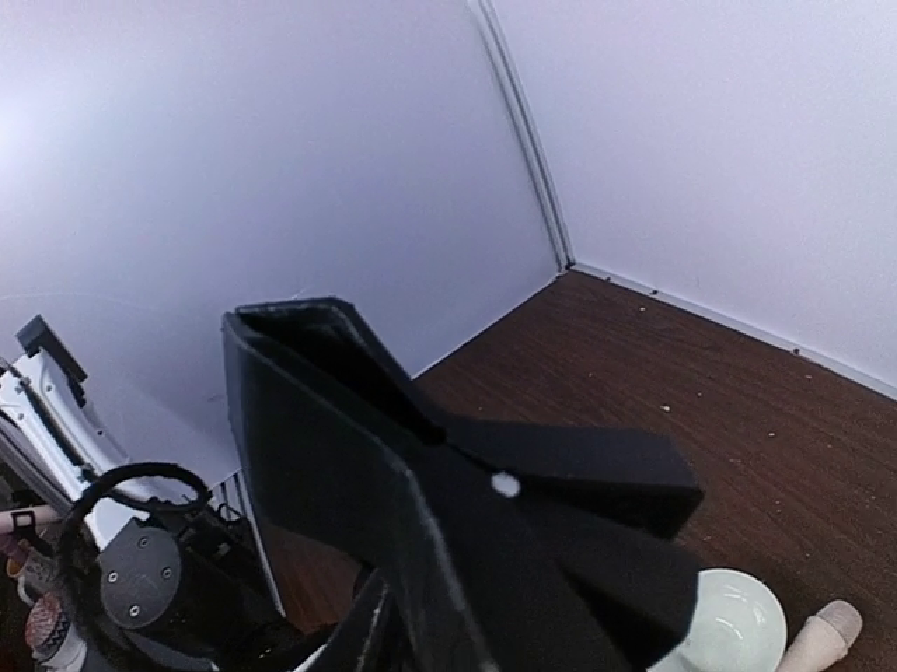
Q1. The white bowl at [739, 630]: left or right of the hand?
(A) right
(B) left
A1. (A) right

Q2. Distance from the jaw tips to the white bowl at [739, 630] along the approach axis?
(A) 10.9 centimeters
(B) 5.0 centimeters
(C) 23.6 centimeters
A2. (A) 10.9 centimeters

